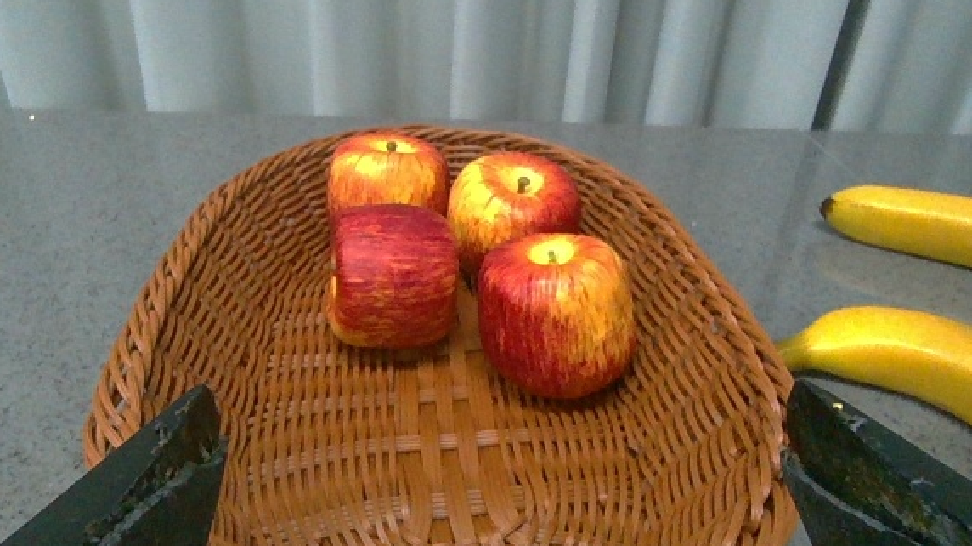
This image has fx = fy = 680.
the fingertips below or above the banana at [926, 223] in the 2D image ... below
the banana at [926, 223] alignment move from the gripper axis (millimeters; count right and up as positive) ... [306, -129]
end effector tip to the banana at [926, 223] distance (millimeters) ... 446
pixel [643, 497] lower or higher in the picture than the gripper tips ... lower
